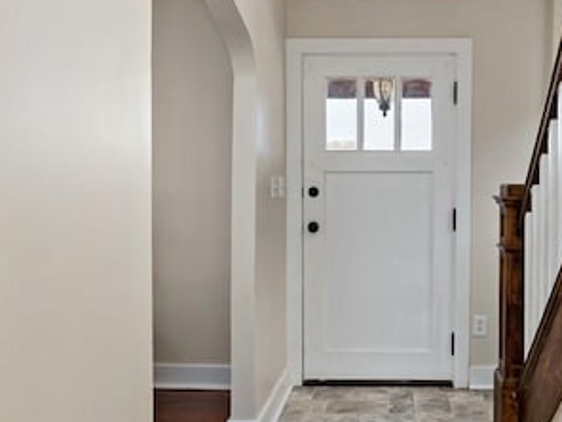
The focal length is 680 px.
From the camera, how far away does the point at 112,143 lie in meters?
1.47

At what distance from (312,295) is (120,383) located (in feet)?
7.71

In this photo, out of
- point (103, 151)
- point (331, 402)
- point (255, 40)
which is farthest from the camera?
point (331, 402)

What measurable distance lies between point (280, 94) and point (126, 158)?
7.03 feet

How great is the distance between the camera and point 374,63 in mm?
3707

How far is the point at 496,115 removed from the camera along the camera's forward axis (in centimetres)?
364

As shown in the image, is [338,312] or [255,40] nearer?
[255,40]

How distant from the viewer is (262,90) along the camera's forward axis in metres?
3.12

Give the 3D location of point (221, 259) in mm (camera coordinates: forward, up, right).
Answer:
(3887, -267, -320)

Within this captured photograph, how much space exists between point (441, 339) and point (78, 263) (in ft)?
9.22

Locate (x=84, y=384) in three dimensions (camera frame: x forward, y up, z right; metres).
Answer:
(1.37, -0.33, -0.37)

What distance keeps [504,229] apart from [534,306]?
33 centimetres

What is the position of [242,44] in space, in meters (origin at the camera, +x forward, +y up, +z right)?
(2.86, 0.69, -0.15)

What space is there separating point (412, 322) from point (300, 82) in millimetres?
1465

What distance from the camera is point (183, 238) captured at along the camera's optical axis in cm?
392

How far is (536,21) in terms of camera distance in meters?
3.57

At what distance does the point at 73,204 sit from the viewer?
1.28 meters

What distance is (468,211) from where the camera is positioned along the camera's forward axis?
12.0ft

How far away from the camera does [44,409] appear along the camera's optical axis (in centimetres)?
121

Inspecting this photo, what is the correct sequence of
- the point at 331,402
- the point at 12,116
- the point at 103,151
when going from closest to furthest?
the point at 12,116 < the point at 103,151 < the point at 331,402

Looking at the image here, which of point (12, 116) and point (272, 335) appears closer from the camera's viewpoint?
point (12, 116)

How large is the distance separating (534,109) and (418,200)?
0.81m
